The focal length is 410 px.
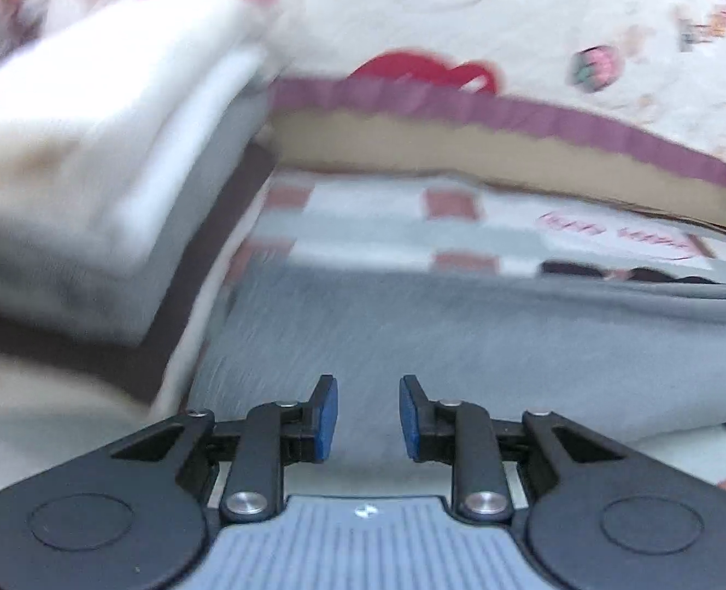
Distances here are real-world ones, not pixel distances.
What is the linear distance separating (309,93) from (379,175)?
0.143 metres

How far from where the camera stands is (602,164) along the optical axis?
0.504 metres

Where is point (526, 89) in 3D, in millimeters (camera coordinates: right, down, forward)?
(209, -262, 450)

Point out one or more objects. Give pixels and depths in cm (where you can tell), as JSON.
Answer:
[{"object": "bear-print quilt", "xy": [549, 23], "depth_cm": 39.0}, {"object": "grey garment", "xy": [496, 334]}]

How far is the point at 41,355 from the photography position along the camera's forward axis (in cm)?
17.9

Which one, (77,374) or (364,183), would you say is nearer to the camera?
(77,374)

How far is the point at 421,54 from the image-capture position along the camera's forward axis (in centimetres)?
43.3

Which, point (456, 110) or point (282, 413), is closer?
point (282, 413)

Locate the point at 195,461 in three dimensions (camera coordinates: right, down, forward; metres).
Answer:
(-0.037, 0.037, 0.080)

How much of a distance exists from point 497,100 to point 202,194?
0.399 metres

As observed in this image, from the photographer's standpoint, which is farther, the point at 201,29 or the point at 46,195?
the point at 201,29

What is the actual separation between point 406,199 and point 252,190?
0.193m

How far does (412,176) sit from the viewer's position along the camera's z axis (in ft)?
1.745

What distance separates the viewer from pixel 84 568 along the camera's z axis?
3.9 cm

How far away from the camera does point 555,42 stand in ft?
1.329

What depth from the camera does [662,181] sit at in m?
0.505

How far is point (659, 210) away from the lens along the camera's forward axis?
0.538 metres

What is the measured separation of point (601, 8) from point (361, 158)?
1.307 feet
